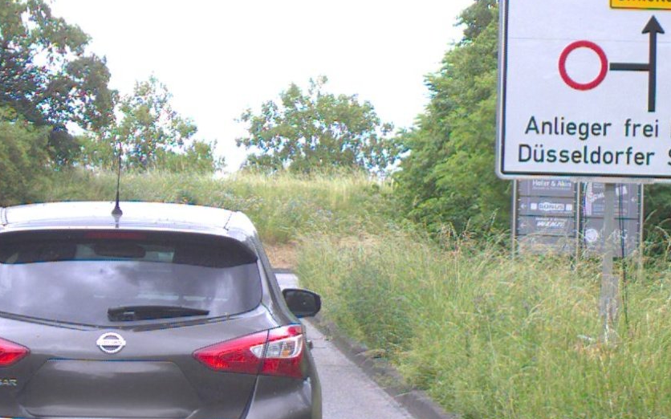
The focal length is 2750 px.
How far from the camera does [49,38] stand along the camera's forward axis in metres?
75.7

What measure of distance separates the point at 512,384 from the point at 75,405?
613cm

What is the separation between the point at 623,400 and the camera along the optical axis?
1312 cm

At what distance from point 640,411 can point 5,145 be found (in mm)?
56786

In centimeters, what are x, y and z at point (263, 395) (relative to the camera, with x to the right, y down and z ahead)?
(-28, 72, 1079)

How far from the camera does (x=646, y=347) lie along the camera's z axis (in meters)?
13.4

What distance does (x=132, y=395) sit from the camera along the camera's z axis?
10.7 metres

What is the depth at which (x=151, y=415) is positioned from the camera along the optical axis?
10760 millimetres

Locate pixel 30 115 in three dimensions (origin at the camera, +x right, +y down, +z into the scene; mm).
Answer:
(-7888, -2432, 71013)

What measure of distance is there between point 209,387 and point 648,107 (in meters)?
9.20

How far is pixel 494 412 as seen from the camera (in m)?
17.1

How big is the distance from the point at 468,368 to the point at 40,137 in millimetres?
51158

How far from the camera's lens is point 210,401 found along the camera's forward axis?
35.4ft

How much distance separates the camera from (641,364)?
13324 mm

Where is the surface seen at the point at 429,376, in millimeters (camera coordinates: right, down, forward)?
(724, 1286, 21314)

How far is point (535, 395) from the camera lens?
640 inches
